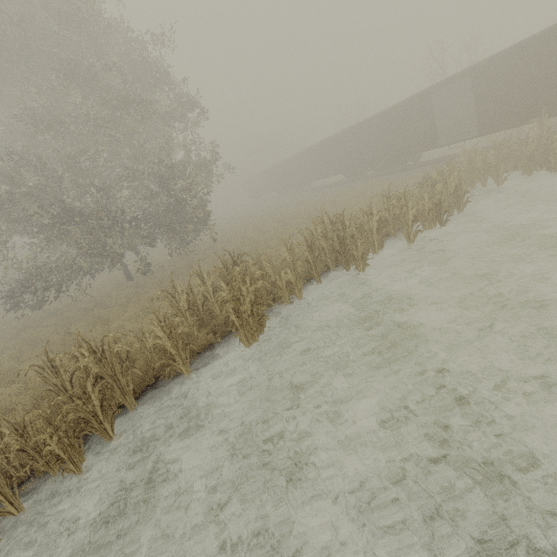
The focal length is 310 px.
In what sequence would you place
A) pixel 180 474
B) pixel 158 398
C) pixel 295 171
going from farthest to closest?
pixel 295 171 → pixel 158 398 → pixel 180 474

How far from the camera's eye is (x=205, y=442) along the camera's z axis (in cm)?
540

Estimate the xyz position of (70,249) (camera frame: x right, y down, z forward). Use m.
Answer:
(-13.03, -1.82, 19.58)

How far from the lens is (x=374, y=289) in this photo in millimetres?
8726

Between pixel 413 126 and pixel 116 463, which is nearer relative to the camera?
pixel 116 463

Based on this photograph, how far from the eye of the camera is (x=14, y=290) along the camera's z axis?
54.8 feet

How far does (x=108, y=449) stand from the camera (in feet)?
19.4

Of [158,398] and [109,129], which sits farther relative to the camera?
[109,129]

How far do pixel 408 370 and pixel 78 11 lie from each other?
1863cm

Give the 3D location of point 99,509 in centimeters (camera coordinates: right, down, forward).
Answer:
(-277, 358, 478)

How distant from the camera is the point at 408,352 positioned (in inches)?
234

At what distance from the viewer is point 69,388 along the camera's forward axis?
272 inches

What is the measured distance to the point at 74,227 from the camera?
14.3m

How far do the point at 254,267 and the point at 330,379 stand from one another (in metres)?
4.54

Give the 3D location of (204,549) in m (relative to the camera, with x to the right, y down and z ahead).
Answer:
(-0.92, 3.36, 3.79)

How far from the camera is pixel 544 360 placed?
481 cm

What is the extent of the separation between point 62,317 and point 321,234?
15.5 metres

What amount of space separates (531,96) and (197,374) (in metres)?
19.8

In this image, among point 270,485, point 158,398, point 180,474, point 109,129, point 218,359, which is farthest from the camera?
point 109,129

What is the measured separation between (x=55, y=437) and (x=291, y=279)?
20.4 feet

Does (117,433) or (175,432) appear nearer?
(175,432)

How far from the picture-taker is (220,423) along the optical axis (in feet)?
18.8

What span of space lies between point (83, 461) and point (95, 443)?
515 mm
